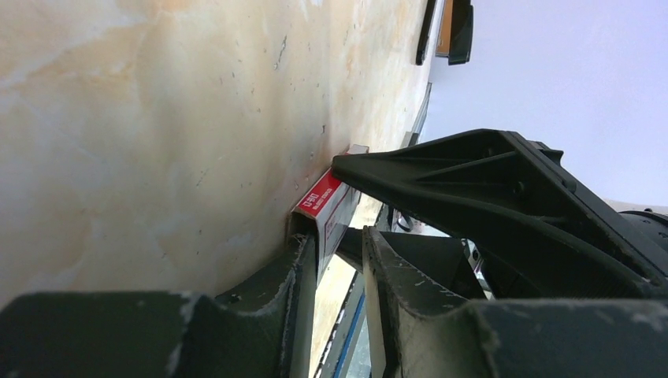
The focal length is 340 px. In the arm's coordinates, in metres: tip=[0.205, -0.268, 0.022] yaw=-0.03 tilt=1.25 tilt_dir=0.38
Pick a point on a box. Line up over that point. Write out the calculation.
Box: pixel (323, 212)
Where the gripper would land: (305, 226)
Error right in the image ≈ -0.007 m (measured parallel to the ground, though from here the point appears right of the landing spot)
Error up in the image ≈ 0.014 m
Image right, in the arm's axes = (cos(yaw), sin(yaw)) = (cos(-0.03), sin(-0.03)) = (1.000, -0.030)
Image up, in the arm's axes = (-sin(yaw), cos(yaw)) = (0.030, 1.000)
Move = error right · image right + error up · image up = -0.007 · (1.000, -0.030) + 0.014 · (0.030, 1.000) = (-0.007, 0.014) m
Goal = tip + move = (0.205, -0.268) + (-0.007, 0.014) = (0.198, -0.254) m
Distance to move = √((-0.007)² + 0.014²) = 0.016 m
Lined up before moving (within 0.02 m)? 0.016 < 0.02, so yes
